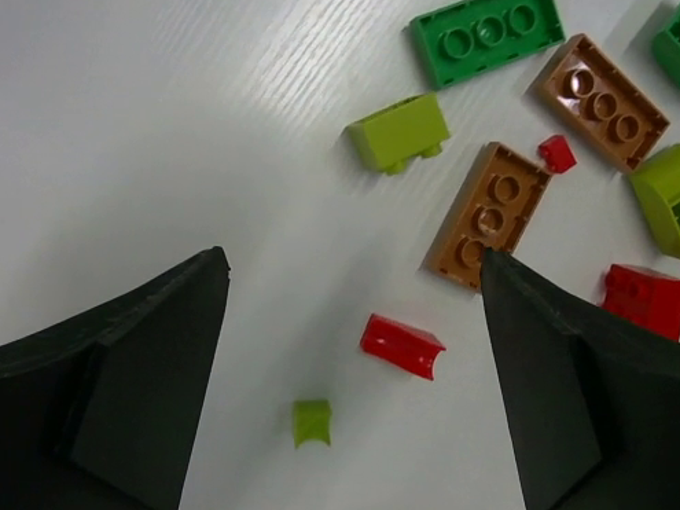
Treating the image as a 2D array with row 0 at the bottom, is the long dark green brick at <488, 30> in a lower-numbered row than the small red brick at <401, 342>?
No
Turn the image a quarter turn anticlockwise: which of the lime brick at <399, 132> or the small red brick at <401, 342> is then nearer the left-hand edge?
The lime brick
